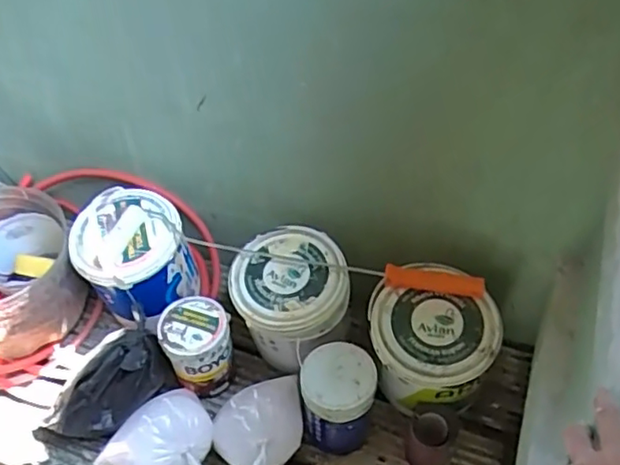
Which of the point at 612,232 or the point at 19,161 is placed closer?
the point at 612,232

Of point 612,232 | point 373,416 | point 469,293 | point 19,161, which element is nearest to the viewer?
point 612,232

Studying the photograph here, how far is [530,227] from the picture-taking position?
0.868 meters

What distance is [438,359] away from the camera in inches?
33.23

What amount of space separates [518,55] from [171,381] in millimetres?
722

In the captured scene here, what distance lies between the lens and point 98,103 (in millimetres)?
1039

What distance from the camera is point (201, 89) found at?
89.9 cm

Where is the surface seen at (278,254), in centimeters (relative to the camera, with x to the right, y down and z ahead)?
(-5.1, 3.4, 96.2)

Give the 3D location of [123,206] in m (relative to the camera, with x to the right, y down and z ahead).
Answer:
(-0.311, -0.043, 1.013)

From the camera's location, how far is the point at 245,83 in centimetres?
89.9

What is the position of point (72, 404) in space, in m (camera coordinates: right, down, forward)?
(-0.362, 0.262, 0.925)

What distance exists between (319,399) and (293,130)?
43.3 cm

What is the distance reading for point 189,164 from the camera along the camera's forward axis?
109.2 cm

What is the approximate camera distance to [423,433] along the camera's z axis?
88.2 cm

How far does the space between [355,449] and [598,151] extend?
22.42 inches

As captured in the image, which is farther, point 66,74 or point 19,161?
point 19,161

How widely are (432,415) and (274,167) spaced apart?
487 millimetres

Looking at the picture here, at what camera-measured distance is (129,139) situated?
108.7 centimetres

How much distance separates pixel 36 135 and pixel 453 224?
780 mm

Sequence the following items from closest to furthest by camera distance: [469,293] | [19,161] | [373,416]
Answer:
[469,293] → [373,416] → [19,161]

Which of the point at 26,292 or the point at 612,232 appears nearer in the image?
the point at 612,232

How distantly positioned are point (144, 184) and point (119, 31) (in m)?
0.292

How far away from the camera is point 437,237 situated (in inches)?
38.49
